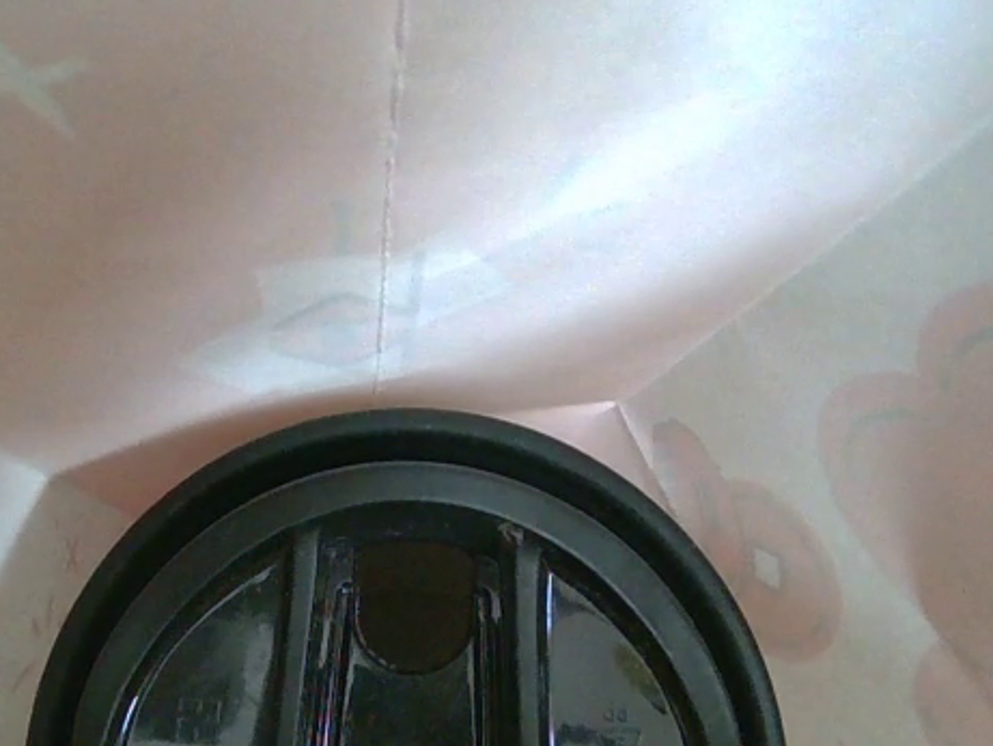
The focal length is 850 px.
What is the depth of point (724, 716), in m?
0.09
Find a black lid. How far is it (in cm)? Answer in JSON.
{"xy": [406, 697], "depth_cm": 8.8}
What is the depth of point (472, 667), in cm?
8.9
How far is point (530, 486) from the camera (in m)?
0.10
